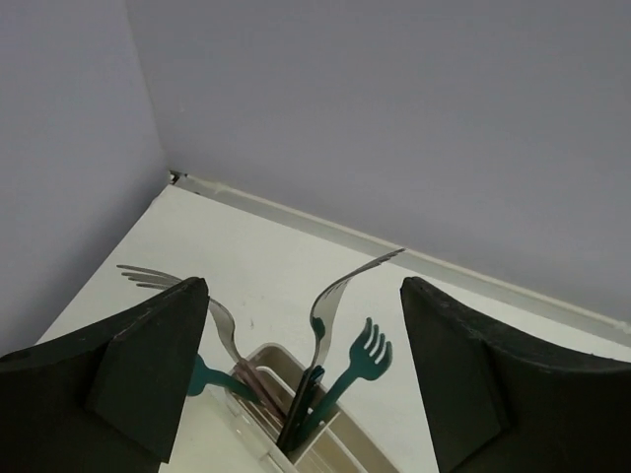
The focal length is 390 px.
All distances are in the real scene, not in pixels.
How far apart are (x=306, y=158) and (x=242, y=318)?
7.56 inches

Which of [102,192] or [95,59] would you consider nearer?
[95,59]

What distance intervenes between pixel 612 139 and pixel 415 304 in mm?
293

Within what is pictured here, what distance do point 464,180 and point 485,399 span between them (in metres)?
0.348

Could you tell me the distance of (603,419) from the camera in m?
0.050

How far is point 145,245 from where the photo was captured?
443 millimetres

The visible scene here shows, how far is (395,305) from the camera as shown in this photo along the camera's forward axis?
0.441 metres

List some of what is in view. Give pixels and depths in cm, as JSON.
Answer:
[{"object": "teal fork", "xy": [364, 358], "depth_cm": 20.5}]

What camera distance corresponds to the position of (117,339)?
86mm

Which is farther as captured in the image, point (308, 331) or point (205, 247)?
point (205, 247)

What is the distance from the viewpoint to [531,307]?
469mm

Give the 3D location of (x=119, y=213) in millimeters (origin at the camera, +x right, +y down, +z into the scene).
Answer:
(-241, -35, 465)

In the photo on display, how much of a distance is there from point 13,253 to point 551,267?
0.554 metres

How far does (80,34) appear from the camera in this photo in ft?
1.084

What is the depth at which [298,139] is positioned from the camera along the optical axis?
42.5cm

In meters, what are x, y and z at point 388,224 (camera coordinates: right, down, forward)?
(0.088, -0.022, 0.480)

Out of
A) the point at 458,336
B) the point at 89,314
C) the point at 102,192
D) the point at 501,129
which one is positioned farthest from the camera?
the point at 102,192

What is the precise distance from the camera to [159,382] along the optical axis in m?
0.107
